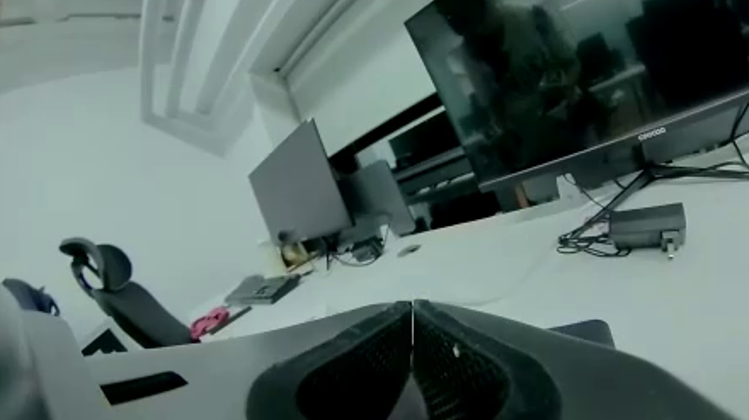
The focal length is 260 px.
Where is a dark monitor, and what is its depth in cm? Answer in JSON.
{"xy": [295, 191], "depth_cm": 86.0}
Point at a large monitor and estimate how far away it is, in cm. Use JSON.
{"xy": [613, 45], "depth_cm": 28.7}
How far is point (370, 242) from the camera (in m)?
0.694
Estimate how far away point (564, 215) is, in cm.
44.1
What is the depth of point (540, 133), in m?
0.385
